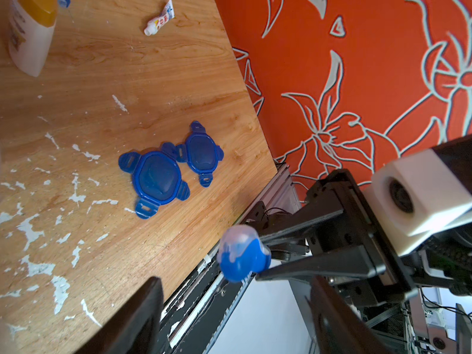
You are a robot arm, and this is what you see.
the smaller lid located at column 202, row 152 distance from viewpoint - 42.5cm
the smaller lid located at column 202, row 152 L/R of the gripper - left
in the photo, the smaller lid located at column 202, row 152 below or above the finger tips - above
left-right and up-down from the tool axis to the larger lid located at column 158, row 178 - left by 13.2cm and down by 7.4cm
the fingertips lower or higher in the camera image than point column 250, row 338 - higher
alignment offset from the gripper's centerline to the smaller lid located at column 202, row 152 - left by 7.1cm and down by 6.8cm
